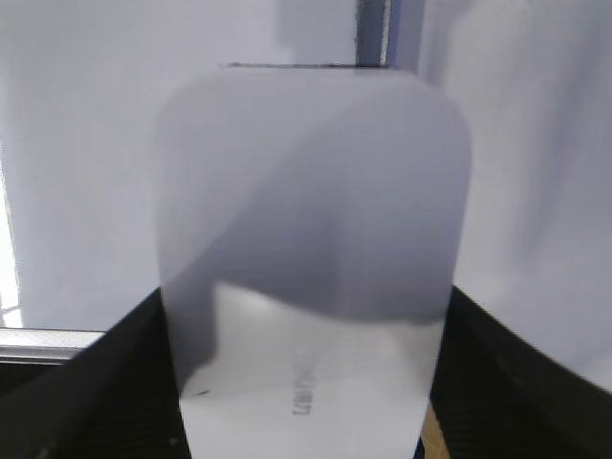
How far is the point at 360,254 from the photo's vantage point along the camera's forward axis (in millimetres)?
96

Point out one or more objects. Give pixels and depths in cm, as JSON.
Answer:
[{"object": "eraser", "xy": [312, 191], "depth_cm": 9.1}]

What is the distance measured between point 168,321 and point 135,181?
141 mm

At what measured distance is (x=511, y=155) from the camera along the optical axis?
229 mm

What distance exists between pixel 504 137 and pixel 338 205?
16.4 cm

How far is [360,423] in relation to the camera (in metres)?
0.112

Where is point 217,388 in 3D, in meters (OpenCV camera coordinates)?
(-0.021, 0.041, 0.108)

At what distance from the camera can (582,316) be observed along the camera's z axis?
0.258 meters

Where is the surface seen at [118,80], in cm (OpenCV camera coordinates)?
(-8.5, -5.9, 21.2)

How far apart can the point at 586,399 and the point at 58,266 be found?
0.240 meters

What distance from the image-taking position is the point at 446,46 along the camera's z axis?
213 millimetres

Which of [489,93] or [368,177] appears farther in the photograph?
[489,93]

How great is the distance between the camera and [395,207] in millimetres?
93

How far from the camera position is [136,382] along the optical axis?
0.086m

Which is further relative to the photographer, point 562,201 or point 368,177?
point 562,201

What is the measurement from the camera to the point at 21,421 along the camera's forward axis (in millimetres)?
65

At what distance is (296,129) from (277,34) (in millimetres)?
132
